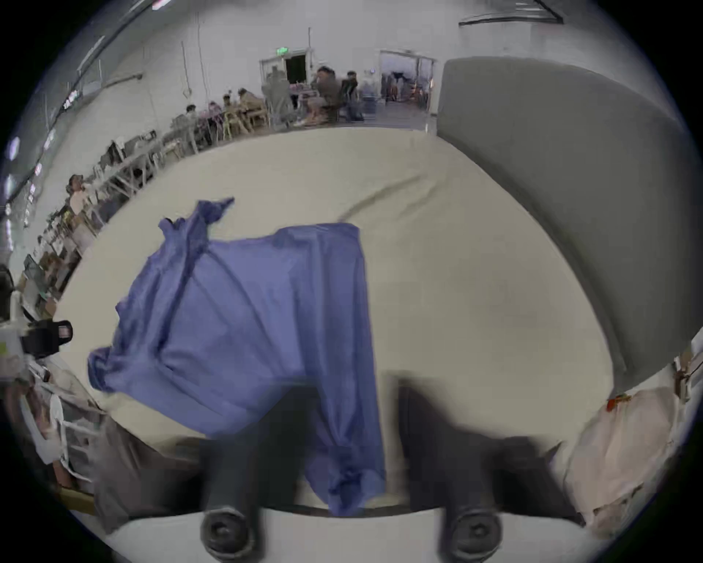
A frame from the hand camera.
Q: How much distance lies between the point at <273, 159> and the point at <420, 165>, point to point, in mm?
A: 551
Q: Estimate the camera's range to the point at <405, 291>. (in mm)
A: 300
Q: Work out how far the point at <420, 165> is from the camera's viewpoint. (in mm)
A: 610
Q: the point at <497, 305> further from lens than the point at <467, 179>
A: No
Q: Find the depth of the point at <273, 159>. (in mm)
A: 691
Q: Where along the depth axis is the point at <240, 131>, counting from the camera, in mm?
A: 3413
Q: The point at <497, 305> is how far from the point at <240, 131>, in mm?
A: 5357
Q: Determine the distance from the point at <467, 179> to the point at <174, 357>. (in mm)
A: 854
